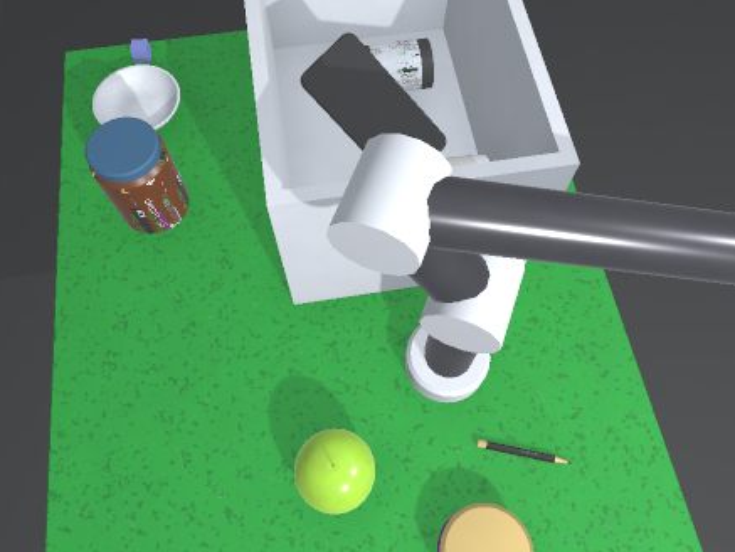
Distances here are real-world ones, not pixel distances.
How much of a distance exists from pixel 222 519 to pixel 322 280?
0.821 ft

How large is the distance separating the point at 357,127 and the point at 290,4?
0.257 m

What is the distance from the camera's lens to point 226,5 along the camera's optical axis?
2.044 m

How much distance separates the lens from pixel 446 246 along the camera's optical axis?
42.6cm

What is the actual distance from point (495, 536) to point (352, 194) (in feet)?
1.193

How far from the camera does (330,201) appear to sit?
0.524 metres

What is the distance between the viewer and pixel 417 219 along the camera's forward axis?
40.2 centimetres

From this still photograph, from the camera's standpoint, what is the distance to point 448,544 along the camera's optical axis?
0.590 metres

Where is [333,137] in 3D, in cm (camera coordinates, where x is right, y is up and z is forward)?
(-4.2, 17.3, 80.3)

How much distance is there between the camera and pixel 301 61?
0.850 m

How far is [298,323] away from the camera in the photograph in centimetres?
70.9

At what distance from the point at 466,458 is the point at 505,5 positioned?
1.460ft

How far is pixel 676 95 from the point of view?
1.912 meters

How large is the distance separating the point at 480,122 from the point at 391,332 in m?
0.273

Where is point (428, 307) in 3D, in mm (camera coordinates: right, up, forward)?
(46, -23, 492)

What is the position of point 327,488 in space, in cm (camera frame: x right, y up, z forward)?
(-3.6, -18.8, 57.9)

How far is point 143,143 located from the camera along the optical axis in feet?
2.140
